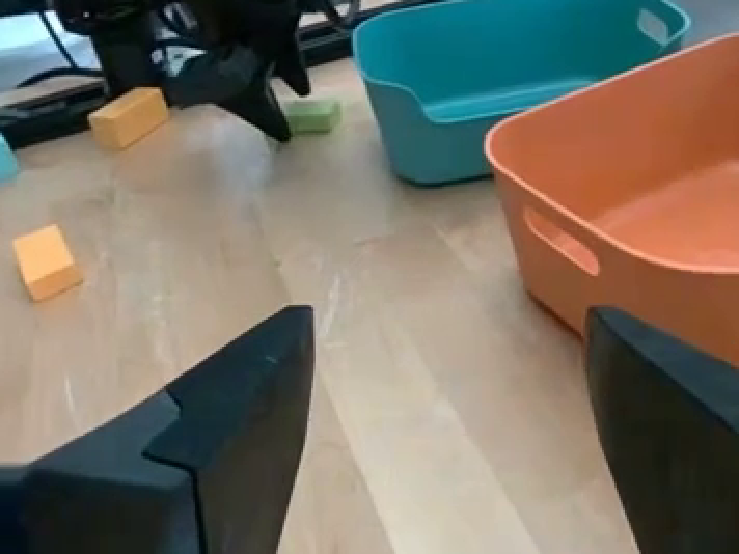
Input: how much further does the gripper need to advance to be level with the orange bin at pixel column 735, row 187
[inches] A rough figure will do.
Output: Roughly 11 inches.
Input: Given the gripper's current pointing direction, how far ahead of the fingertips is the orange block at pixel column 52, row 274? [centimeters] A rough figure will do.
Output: Roughly 27 centimeters.
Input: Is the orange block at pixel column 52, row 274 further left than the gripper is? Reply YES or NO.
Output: YES.
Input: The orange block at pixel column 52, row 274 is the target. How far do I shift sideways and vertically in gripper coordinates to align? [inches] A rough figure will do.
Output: Left: 8 inches / down: 5 inches.
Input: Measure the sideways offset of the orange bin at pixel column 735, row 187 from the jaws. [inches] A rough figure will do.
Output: Right: 7 inches.
